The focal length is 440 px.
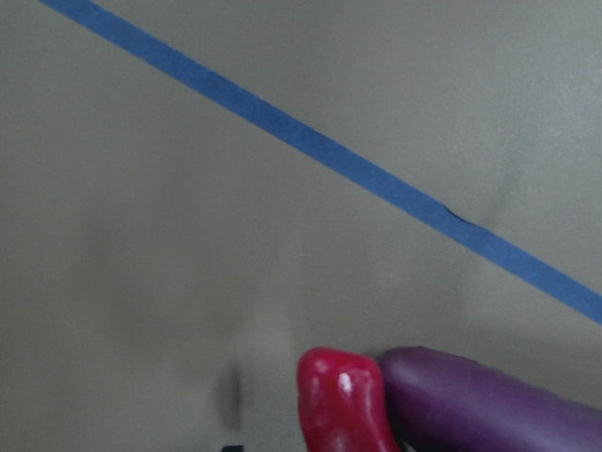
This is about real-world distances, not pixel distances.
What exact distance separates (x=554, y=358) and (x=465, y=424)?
2.43 inches

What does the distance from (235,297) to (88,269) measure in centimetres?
5.7

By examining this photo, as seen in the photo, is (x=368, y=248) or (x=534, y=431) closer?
(x=534, y=431)

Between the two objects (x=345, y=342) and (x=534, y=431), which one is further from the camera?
(x=345, y=342)

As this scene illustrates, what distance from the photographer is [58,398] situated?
0.166 metres

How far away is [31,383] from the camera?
0.166 metres

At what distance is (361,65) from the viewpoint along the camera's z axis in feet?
0.550

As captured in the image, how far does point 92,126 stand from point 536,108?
171 millimetres

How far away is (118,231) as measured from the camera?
0.167 metres

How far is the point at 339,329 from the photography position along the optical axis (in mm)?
167

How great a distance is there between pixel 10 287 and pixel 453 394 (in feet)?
0.538

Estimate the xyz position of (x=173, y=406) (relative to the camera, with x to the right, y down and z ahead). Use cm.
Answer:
(-4.9, 6.8, 16.6)

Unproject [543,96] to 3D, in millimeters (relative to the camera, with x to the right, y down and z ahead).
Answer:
(93, -51, 168)

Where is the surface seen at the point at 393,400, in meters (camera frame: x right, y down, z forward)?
(0.030, 0.056, 0.142)

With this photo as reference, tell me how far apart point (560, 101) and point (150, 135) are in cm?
15.8

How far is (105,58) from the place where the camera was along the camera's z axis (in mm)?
167

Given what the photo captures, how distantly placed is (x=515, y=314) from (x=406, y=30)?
0.383 ft

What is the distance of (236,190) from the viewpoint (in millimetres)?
167

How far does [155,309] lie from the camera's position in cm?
16.7

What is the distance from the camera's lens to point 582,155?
0.550ft
